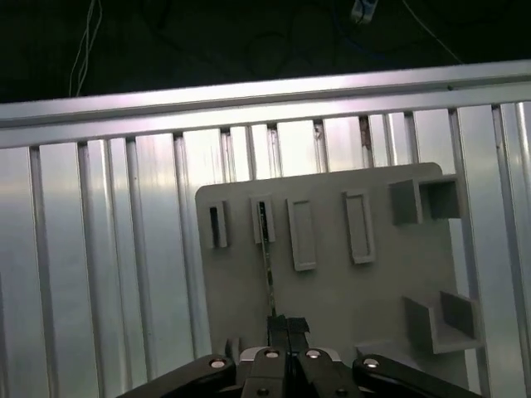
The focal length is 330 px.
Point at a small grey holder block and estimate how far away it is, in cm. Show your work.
Location: (443, 327)
Endpoints: (407, 327), (477, 317)
Size in pixels = √((477 − 407)² + (327 − 317)²) = 71 px
Physical size ≈ 5.1 cm
Distance from the camera = focal length × physical size / size in pixels = 330 × 5.1 / 71 = 23.7 cm
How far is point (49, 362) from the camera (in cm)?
26.8
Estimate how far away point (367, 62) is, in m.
1.141
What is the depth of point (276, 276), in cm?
26.7
